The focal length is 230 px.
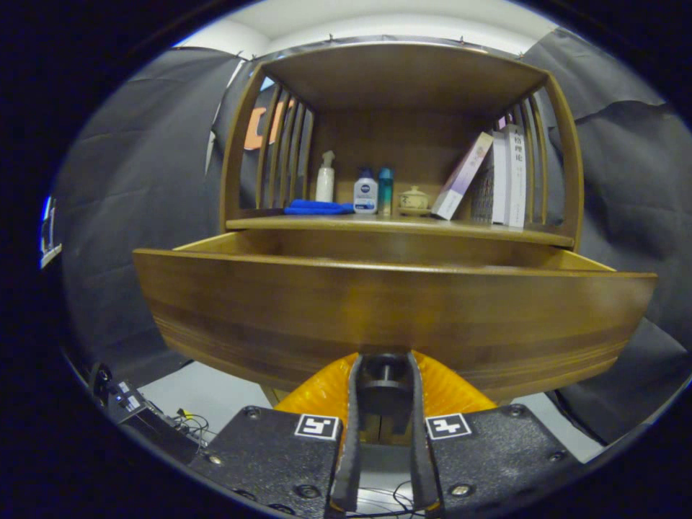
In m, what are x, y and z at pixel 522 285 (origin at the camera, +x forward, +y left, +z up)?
(0.113, -0.108, -0.018)

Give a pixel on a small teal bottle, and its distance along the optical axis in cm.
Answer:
(386, 190), 57.1 cm

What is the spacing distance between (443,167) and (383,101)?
0.276 m

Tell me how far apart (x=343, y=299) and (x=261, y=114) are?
3.953ft

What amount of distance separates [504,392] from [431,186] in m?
0.572

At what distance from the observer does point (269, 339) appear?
162 millimetres

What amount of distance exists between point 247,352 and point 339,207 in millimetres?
393

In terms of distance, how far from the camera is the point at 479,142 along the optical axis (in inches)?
14.13

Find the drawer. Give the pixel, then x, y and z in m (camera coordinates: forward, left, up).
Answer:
(393, 318), at (0.136, -0.028, -0.041)

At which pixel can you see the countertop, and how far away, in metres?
(401, 228), 0.269 metres

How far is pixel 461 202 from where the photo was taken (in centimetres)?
56.4

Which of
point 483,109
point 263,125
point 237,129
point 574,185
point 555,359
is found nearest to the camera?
point 555,359

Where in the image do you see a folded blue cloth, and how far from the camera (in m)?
(318,208), 0.501 m

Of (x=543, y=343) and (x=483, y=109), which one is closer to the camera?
(x=543, y=343)

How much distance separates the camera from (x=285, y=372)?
0.167 metres

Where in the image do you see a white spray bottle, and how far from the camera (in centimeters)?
(326, 178), 57.6 centimeters

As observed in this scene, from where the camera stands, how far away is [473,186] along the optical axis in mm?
521

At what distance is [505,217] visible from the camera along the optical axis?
0.389 metres

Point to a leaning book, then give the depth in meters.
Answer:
(461,176), 0.390 meters

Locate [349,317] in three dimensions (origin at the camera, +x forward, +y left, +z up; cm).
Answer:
(14.2, -0.2, -4.2)

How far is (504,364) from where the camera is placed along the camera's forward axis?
12.7cm

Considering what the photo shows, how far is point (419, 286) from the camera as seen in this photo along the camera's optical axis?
0.421 feet

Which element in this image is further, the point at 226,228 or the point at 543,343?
the point at 226,228
